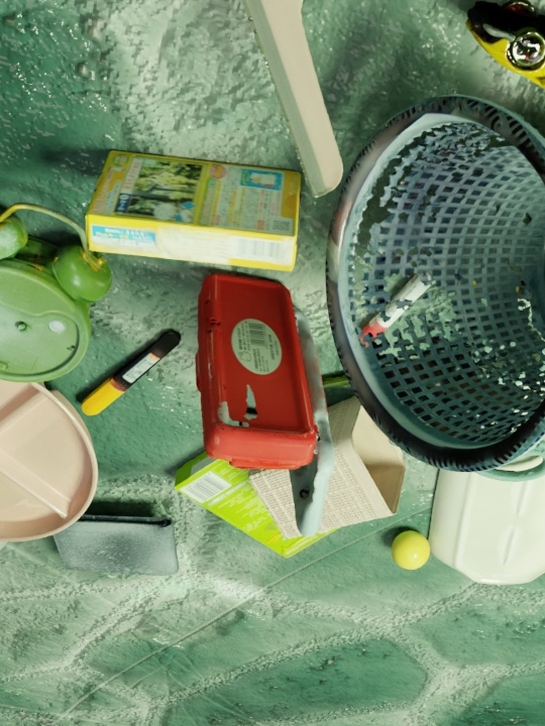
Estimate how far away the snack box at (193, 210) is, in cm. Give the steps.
Edges: (91, 199), (298, 222)
Real size across the view ~ 14.6 cm
Apparent size = sqrt((298 - 91)**2 + (222 - 199)**2) = 208 px
Focal length ~ 930 px
Depth = focal length * real size / apparent size = 930 * 14.6 / 208 = 65.3 cm
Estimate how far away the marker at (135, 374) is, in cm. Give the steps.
Edges: (83, 413), (178, 332)
Real size across the view ~ 10.9 cm
Apparent size = sqrt((178 - 83)**2 + (413 - 332)**2) = 125 px
Depth = focal length * real size / apparent size = 930 * 10.9 / 125 = 81.1 cm
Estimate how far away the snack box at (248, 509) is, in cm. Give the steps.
Edges: (184, 464), (312, 543)
Real size across the view ~ 14.9 cm
Apparent size = sqrt((312 - 184)**2 + (543 - 464)**2) = 150 px
Depth = focal length * real size / apparent size = 930 * 14.9 / 150 = 92.4 cm
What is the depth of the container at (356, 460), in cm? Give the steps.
Edges: (283, 537), (397, 446)
Real size across the view ~ 13.1 cm
Apparent size = sqrt((397 - 283)**2 + (537 - 446)**2) = 146 px
Depth = focal length * real size / apparent size = 930 * 13.1 / 146 = 83.4 cm
